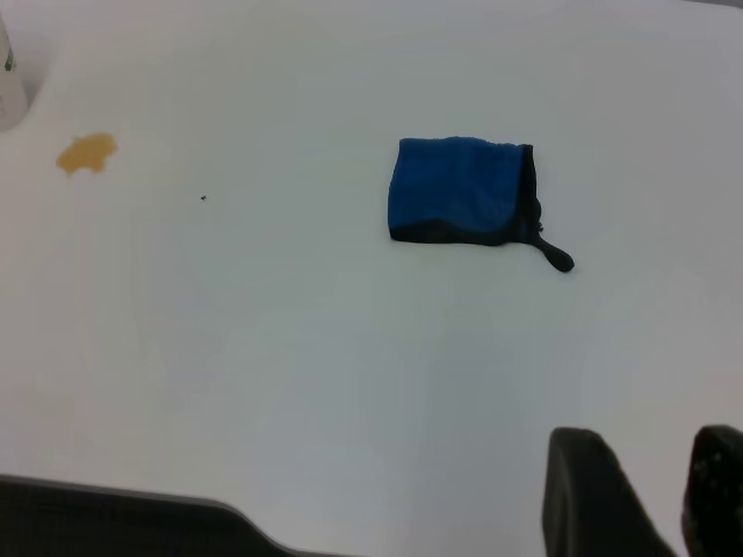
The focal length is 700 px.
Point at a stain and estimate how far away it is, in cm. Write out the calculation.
Pixel: (88, 151)
Edges: (60, 155), (113, 152)
Size in the image = √((113 − 60)² + (155 − 152)²) = 53 px
Physical size ≈ 4.5 cm
Depth = focal length × physical size ÷ size in the image = 700 × 4.5 ÷ 53 = 59.4 cm
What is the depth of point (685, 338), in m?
0.534
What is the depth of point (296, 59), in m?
0.691
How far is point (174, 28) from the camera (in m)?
0.709
